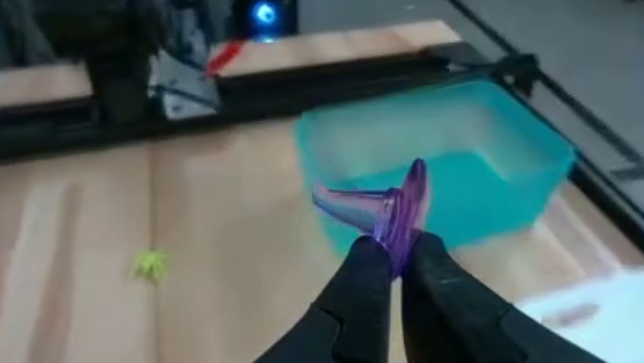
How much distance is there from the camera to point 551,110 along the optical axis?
6.809 feet

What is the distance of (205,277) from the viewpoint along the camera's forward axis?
38.1cm

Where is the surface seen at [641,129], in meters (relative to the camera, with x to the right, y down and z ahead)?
(1.228, -0.198, 1.950)

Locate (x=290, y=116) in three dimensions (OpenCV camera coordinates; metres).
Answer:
(-0.031, -0.065, 0.537)

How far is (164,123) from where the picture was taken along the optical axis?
0.504 metres

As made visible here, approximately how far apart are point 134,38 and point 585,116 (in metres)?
1.988

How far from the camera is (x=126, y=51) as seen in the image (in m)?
0.450

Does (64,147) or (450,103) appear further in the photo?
(64,147)

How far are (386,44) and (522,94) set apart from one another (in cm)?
18.3

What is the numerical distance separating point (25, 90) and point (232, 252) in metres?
0.357

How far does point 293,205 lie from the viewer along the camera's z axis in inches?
17.23

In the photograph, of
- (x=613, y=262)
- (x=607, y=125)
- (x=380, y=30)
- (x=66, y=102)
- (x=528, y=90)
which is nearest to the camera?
(x=613, y=262)

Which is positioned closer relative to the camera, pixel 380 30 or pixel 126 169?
pixel 126 169

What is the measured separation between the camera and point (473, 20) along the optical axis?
2731mm

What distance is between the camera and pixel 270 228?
0.418 m

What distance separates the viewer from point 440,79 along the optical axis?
56.0 cm

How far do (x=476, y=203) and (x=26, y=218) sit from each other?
1.142 feet

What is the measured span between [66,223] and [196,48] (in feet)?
0.831

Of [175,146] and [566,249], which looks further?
[175,146]

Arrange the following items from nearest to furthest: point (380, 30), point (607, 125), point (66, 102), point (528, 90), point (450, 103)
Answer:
point (450, 103) < point (66, 102) < point (528, 90) < point (380, 30) < point (607, 125)

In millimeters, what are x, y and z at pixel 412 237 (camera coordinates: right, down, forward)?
(18, 11, 103)

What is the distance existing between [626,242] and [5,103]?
606 mm

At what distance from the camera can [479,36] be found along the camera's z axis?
2.588 metres
